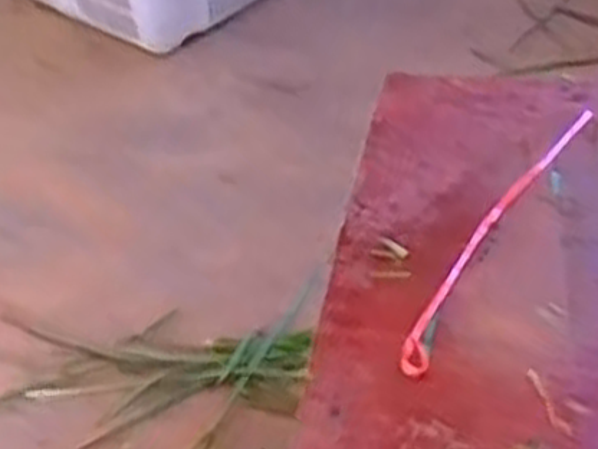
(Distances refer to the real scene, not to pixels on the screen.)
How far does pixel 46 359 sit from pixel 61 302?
89mm

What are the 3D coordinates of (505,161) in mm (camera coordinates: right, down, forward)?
(175, -54, 908)

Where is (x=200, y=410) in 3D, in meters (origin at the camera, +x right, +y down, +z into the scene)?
(-0.101, 0.196, 1.155)

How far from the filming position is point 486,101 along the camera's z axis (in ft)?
3.246

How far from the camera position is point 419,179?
2.931 ft

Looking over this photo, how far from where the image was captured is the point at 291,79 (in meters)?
1.713

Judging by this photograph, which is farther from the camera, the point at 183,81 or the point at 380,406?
the point at 183,81

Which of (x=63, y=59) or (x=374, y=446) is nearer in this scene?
(x=374, y=446)

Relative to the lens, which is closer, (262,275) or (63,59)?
(262,275)

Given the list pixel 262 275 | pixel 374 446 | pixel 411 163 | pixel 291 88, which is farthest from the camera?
pixel 291 88

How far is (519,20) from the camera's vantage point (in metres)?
1.851

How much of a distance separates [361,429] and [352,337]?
8.1 cm

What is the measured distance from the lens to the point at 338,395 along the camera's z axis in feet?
2.356

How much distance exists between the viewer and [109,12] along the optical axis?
1.775 metres

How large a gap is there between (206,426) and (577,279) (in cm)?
49.3

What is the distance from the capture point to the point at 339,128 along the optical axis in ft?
5.375

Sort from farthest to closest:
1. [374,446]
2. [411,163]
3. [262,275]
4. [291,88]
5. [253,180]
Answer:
[291,88], [253,180], [262,275], [411,163], [374,446]

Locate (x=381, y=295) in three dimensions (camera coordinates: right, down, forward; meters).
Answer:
(0.060, 0.052, 0.789)

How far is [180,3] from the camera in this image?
1.739 meters

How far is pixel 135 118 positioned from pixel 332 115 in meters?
0.284

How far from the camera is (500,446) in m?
0.669

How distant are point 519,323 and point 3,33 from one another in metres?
1.318

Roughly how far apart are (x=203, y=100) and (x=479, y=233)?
0.894 m
